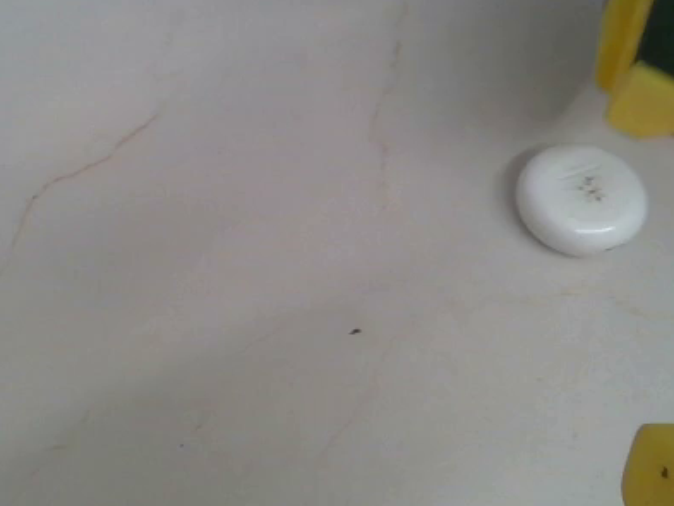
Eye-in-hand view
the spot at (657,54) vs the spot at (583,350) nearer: the spot at (657,54)
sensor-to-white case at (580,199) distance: 10.9 in
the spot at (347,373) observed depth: 10.1 in
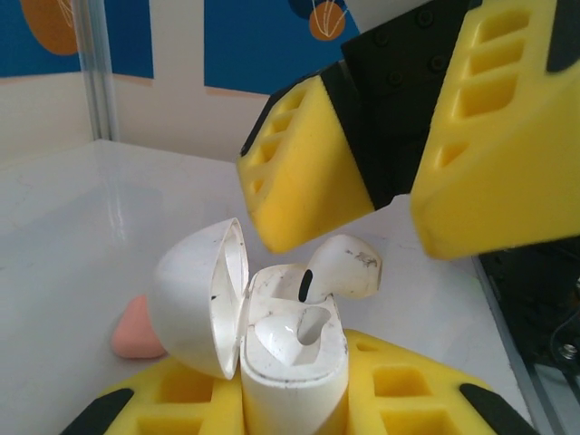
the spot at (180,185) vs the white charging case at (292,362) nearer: the white charging case at (292,362)
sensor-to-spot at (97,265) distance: 14.4 in
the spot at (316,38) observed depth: 24.3 in
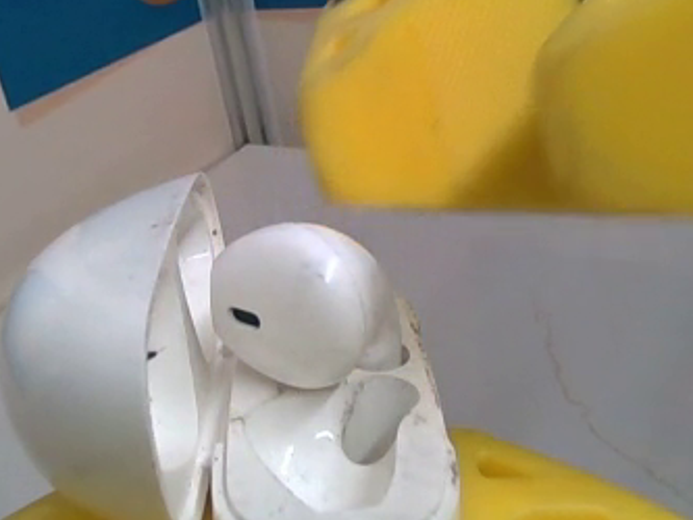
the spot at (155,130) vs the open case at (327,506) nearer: the open case at (327,506)
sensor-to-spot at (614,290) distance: 20.6 in
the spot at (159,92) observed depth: 30.6 in
